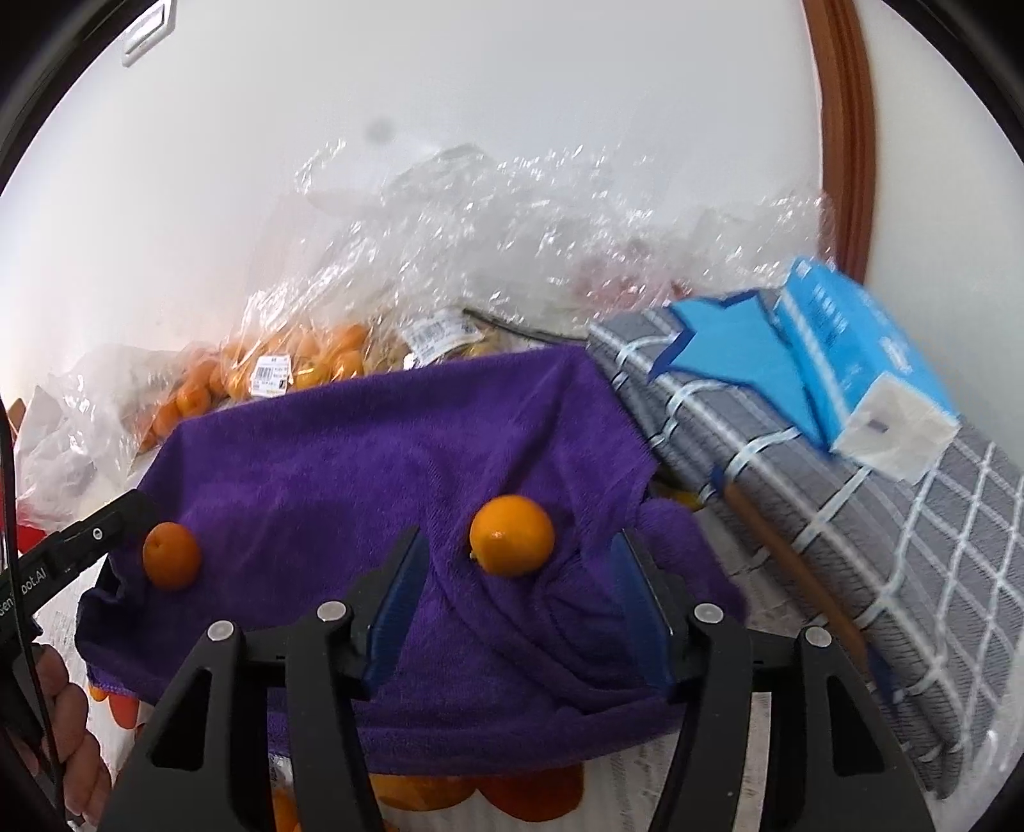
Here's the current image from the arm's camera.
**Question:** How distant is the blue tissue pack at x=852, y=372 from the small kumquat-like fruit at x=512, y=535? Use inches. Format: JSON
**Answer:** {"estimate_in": 7}

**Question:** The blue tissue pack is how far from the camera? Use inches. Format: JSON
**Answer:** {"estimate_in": 6}

